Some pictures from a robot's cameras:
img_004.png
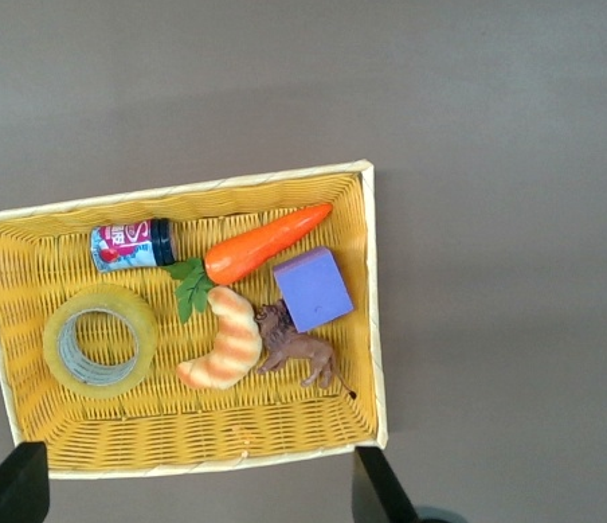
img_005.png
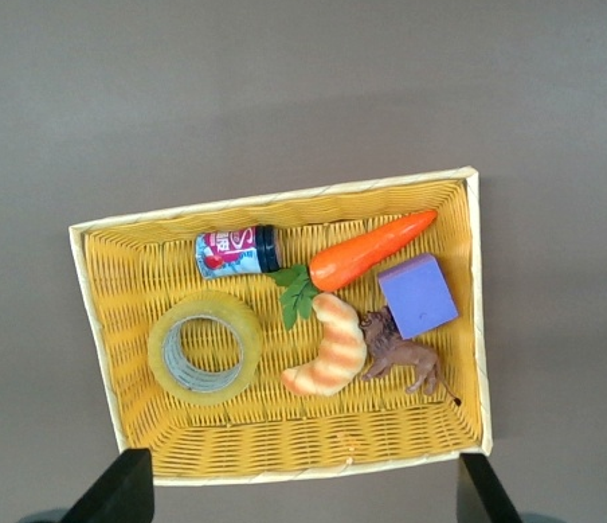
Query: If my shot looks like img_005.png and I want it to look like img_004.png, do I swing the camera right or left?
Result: Right.
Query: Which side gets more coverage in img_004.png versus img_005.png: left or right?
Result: Right.
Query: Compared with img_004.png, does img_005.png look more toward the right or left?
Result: Left.
